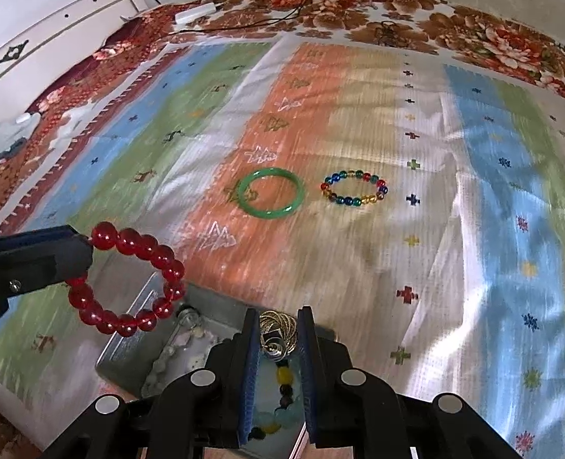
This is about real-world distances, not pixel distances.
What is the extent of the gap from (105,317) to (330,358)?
11.3 cm

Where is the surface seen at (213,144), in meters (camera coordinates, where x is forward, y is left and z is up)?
(0.409, 0.094, 0.116)

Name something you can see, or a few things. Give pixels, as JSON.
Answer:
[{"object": "shallow grey metal tin", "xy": [163, 319]}]

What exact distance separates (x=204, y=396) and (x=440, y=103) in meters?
0.523

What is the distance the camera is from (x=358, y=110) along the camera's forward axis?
0.429 metres

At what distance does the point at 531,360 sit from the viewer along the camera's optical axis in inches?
7.61

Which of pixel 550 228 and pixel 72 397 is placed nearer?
pixel 72 397

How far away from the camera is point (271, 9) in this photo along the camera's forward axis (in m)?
0.778

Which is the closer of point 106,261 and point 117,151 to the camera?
point 106,261

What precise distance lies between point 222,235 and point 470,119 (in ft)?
1.357

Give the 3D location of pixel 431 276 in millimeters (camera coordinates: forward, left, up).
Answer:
(257, -135, -42)

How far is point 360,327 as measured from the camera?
0.239 m

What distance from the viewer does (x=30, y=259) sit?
0.090m

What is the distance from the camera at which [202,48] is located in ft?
2.197

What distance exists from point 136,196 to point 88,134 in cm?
26.4

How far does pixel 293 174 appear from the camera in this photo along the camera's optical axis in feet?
1.174

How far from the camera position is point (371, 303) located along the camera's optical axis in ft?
0.826

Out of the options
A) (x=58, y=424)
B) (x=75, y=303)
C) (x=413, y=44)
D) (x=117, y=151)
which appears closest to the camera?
(x=75, y=303)
